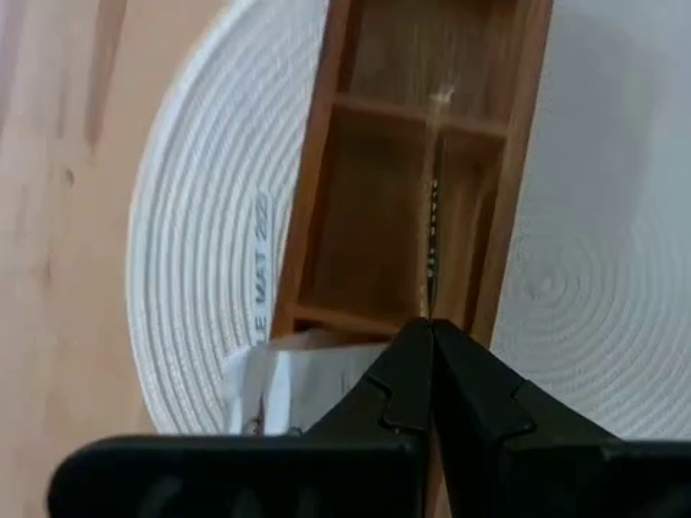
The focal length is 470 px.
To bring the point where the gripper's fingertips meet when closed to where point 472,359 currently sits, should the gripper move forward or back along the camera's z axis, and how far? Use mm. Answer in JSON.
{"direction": "back", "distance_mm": 27}

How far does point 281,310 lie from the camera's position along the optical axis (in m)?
0.169

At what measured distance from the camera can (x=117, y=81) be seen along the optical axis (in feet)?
0.751

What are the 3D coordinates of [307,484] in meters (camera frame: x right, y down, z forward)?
(-0.003, 0.017, 0.035)

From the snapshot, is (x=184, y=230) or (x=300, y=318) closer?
(x=300, y=318)

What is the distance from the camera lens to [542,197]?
0.208m

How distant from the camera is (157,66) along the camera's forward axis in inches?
8.91

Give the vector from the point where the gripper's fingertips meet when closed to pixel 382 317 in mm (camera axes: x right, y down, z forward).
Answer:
(-7, 2, 71)

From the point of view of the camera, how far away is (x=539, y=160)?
0.207 m

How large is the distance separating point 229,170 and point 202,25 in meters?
0.069

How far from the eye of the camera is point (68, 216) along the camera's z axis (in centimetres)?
23.3

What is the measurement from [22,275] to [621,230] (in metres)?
0.283

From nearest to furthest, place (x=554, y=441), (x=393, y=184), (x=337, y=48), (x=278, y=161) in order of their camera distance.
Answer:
(x=554, y=441)
(x=337, y=48)
(x=393, y=184)
(x=278, y=161)

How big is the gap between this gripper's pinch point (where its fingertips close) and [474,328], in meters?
0.058

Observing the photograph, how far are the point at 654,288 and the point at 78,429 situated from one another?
281 mm

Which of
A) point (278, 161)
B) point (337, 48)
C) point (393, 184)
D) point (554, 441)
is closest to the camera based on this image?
point (554, 441)

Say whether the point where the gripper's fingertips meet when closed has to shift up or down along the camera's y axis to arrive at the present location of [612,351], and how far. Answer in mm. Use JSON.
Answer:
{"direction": "down", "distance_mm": 24}

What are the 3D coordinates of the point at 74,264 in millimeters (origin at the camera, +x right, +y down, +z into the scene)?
(-127, 2, 233)

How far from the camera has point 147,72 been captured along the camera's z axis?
227 millimetres

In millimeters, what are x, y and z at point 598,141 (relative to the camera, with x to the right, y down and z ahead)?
(117, -54, 204)

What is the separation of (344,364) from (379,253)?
1.95 inches

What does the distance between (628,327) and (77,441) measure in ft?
0.878

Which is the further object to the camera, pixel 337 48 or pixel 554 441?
pixel 337 48

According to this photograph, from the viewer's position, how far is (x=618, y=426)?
0.677 ft

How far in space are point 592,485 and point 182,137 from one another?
0.733 feet

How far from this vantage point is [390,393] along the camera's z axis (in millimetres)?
69

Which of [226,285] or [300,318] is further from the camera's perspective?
[226,285]
